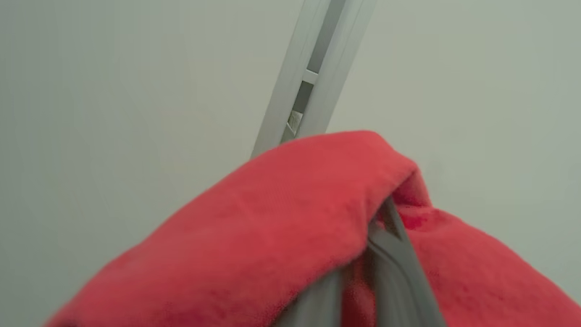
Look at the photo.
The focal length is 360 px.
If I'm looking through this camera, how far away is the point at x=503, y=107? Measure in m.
About 0.572 meters
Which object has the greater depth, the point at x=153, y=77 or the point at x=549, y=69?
The point at x=549, y=69
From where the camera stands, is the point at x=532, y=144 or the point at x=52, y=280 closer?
The point at x=52, y=280
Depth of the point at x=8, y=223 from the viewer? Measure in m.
About 0.460 meters
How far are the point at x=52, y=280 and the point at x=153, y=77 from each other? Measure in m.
About 0.290 meters
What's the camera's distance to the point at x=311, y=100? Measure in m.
About 0.500 meters
